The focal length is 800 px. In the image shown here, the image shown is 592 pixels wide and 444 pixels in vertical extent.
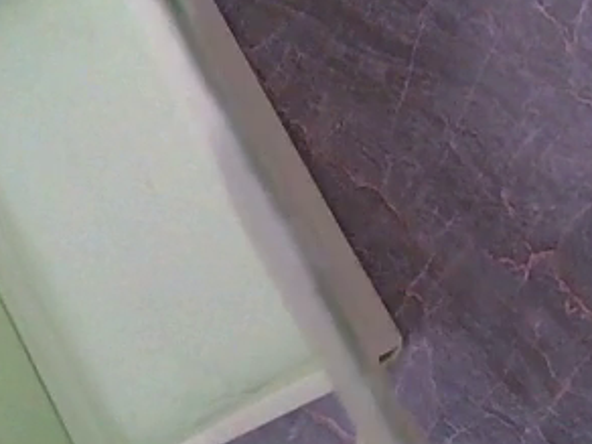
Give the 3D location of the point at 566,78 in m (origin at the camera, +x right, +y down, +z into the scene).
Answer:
(0.068, -0.036, 0.193)

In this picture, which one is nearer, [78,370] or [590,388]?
[590,388]

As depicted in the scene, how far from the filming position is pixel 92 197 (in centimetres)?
22.9

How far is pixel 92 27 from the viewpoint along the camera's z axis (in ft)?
0.76

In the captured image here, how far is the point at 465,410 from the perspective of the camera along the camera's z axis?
0.656ft

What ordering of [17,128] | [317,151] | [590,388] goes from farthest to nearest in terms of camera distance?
[17,128] → [317,151] → [590,388]

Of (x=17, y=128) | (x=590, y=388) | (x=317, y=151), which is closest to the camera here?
(x=590, y=388)

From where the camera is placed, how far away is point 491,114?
19.9 cm

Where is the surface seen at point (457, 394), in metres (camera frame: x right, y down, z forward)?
(0.041, 0.044, 0.201)

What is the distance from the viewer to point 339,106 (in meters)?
0.21

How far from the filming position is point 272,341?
0.21 meters

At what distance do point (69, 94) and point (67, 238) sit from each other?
0.134ft

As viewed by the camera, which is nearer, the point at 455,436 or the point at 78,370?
the point at 455,436

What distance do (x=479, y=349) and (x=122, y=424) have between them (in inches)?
3.98

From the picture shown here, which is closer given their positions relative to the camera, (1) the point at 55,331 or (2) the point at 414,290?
(2) the point at 414,290

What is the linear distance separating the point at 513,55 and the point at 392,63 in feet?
0.10

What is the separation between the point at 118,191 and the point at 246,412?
81mm

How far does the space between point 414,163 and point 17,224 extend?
0.12 meters

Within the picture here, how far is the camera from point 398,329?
8.08 inches

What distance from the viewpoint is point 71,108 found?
0.23 m

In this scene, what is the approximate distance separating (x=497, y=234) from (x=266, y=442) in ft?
0.28

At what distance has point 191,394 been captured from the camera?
0.721 ft

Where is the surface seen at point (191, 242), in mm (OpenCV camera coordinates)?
(-28, 5, 220)
